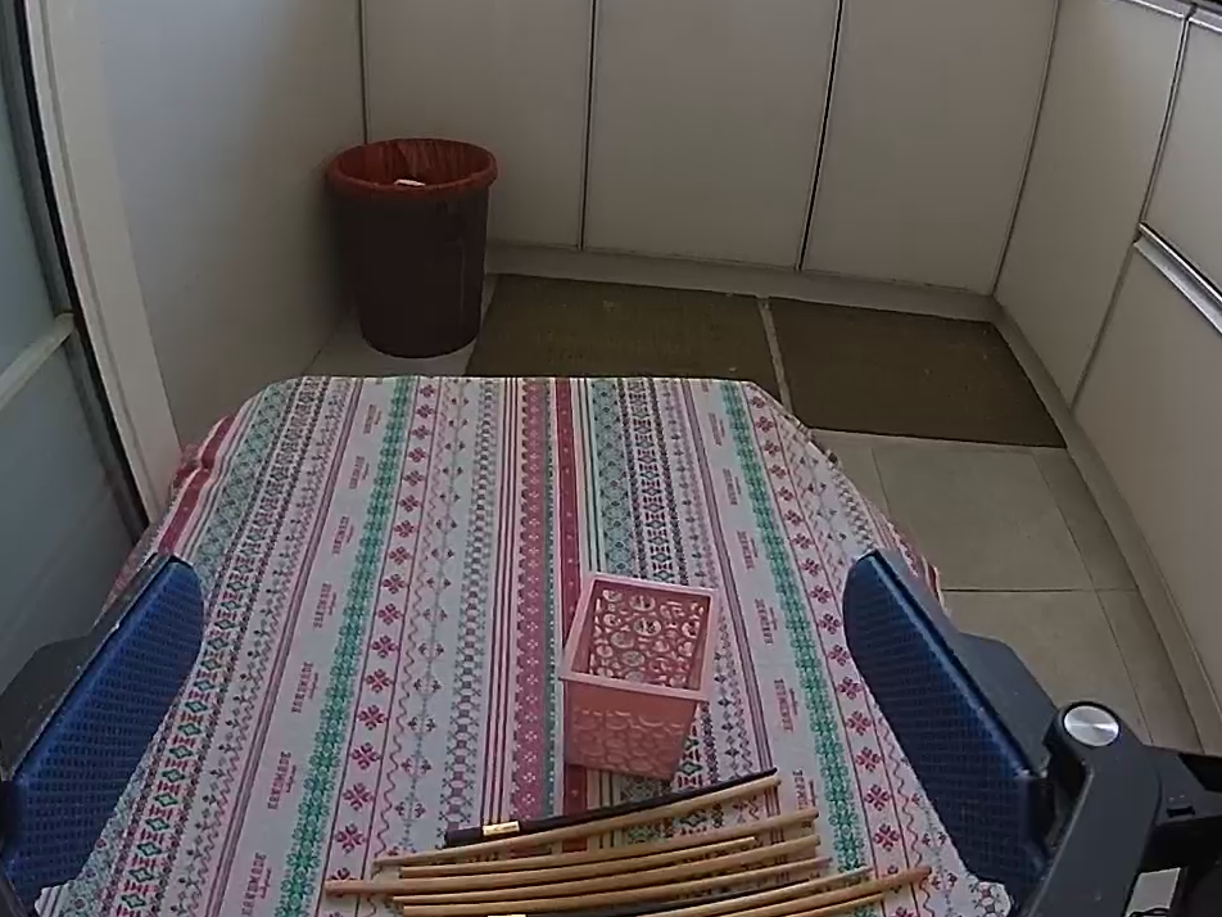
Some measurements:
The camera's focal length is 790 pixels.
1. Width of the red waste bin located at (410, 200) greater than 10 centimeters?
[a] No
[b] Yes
[b]
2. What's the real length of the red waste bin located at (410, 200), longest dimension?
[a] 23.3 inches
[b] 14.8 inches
[b]
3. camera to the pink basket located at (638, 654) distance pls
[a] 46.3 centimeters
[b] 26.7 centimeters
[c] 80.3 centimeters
[a]
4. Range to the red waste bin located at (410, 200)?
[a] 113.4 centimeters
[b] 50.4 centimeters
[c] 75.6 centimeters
[a]
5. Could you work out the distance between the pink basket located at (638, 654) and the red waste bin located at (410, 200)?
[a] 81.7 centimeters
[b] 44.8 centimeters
[a]
